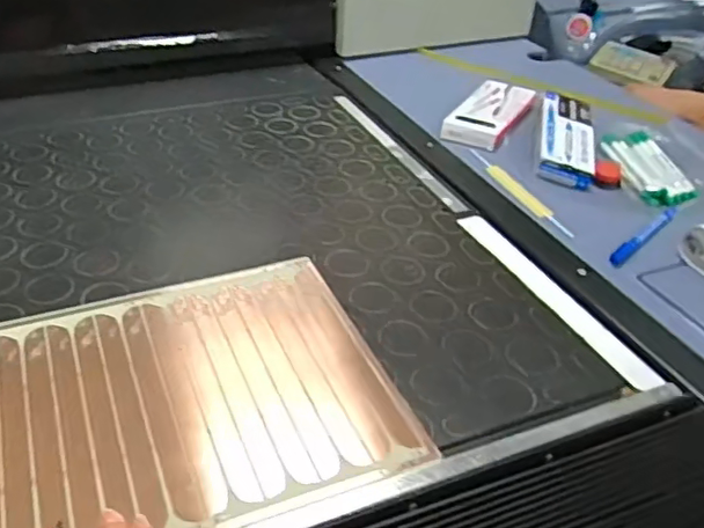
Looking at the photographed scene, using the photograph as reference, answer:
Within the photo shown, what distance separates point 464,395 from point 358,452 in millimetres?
103

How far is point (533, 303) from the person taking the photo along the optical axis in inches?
23.57

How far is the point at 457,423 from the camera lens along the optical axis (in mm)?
486

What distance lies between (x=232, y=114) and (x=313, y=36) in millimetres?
245

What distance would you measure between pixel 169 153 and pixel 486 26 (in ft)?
2.078

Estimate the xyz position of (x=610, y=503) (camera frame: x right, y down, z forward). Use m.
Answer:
(0.164, 0.153, 0.432)

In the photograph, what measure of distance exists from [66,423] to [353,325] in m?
0.241

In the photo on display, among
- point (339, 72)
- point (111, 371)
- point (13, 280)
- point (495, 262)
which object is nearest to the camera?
point (111, 371)

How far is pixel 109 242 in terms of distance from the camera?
2.067 feet

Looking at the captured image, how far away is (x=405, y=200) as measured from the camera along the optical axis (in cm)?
73.5

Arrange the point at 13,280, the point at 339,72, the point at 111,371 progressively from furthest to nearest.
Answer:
the point at 339,72
the point at 13,280
the point at 111,371

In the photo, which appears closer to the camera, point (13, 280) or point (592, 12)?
point (13, 280)

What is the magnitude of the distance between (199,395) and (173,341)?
6.4 cm

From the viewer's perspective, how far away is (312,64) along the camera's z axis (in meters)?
1.050

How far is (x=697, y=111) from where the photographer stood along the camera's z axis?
1.363 metres

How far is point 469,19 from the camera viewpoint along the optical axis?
113.2 cm

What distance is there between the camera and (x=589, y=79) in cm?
107.7

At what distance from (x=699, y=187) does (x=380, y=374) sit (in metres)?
0.511

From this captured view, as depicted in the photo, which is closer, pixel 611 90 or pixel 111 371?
pixel 111 371

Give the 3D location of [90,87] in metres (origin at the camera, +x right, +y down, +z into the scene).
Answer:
(-0.390, -0.263, 0.955)

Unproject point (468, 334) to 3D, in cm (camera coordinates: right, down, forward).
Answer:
(9.7, 6.0, 56.3)

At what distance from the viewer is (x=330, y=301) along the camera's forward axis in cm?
58.5

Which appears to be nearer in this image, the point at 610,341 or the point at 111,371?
the point at 111,371
